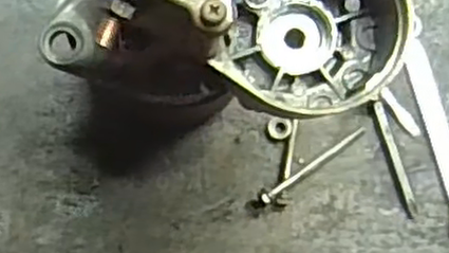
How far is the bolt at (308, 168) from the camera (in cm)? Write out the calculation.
Endpoints: (252, 206), (363, 134)
Real size ≈ 8.7 cm
Size in pixels = sqrt((363 - 252)^2 + (206 - 134)^2) = 132 px
Focal length ≈ 740 px
Depth = focal length * real size / size in pixels = 740 * 8.7 / 132 = 48.8 cm
